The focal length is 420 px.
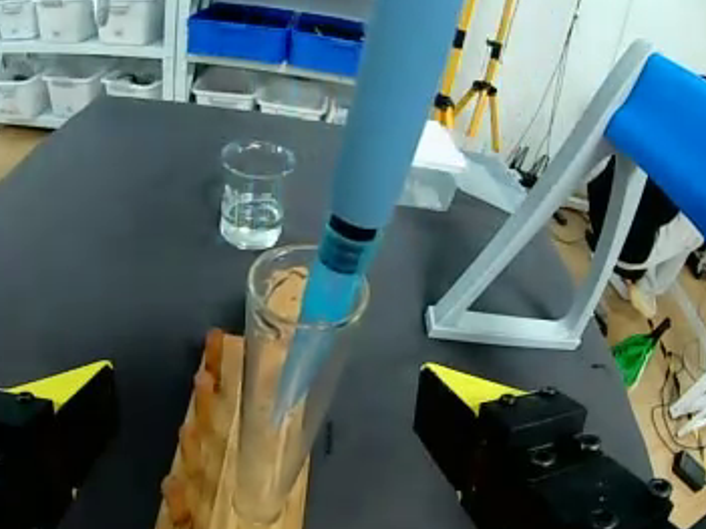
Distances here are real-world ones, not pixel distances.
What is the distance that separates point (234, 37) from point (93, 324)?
5.106ft

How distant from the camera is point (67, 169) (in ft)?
1.33

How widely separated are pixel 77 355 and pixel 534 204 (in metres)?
0.34

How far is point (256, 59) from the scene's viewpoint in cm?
155.3

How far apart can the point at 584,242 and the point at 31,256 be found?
2.51 m

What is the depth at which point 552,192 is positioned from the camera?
26.6 cm

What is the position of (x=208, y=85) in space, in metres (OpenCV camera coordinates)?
(-0.674, -0.857, 1.817)

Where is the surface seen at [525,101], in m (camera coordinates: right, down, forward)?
(1.072, -0.922, 2.261)

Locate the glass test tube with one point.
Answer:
(276, 423)

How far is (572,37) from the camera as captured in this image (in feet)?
6.59

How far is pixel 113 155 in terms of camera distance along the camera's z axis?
1.466 feet

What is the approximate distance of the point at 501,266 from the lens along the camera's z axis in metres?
0.31

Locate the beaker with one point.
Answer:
(254, 194)

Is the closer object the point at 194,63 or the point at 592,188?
the point at 592,188

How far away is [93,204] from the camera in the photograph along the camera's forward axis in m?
0.37

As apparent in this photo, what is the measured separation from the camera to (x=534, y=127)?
2.38 metres

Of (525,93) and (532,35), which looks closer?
(532,35)

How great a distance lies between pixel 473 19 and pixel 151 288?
7.234ft

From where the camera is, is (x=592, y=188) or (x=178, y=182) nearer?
(x=178, y=182)
